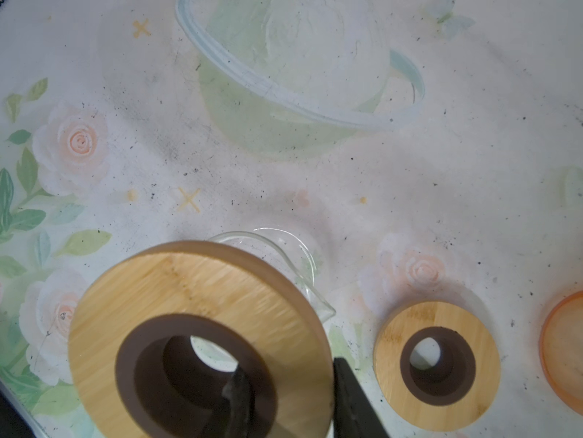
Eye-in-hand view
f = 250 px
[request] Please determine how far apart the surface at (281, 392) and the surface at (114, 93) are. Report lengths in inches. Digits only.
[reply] 13.0
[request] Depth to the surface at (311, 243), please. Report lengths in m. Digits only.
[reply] 0.243
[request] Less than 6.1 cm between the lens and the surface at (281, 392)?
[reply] No.
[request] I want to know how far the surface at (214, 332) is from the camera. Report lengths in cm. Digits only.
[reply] 7.8
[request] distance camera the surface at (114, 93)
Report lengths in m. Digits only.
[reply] 0.276
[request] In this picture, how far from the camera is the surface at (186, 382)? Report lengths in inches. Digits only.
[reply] 4.1
